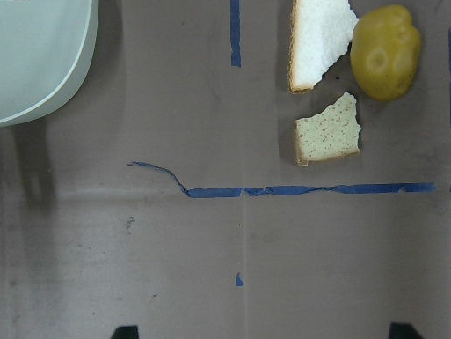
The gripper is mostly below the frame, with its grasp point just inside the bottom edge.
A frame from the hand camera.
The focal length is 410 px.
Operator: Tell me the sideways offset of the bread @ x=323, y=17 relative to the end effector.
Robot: right 81 millimeters
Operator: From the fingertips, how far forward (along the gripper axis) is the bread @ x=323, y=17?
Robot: 285 millimeters
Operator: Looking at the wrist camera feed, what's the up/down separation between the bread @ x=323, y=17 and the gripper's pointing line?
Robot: up 202 millimeters
